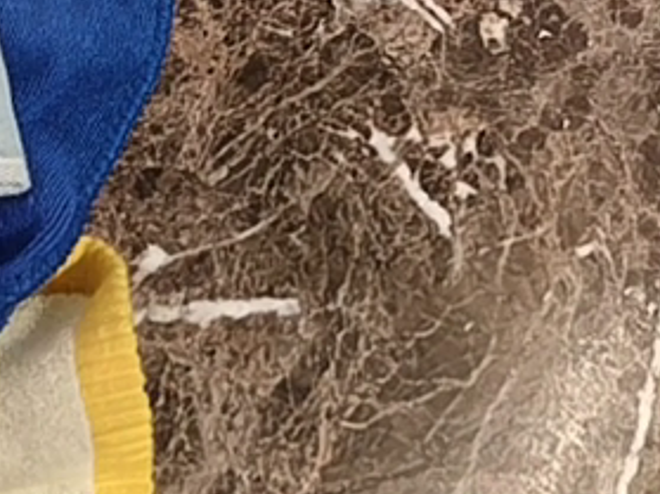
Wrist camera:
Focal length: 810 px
1. Of point column 29, row 270 and point column 509, row 247, which one is farther from the camera? Tell me briefly.
Point column 509, row 247 is more distant.
2. Which would the camera see as farther away: point column 48, row 294 or point column 365, row 74? Tell me briefly.
Looks like point column 365, row 74.
3. How far does point column 344, row 251 lie from the point of view of this shot (centimetres)? Tell me briefly.
I'd say 23.0 cm.
4. Quick sanity check: point column 623, row 230 more than 14 cm out from the camera?
yes
5. Please tell me the depth of point column 211, row 478 as seen from the camera. In centimetres, please. Tell me briefly.
Looks like 20.0 cm.
6. Length of the straight line joining point column 29, row 270 and point column 509, row 247 (centimetres)? Tell me briefly.
They're about 14.7 cm apart.
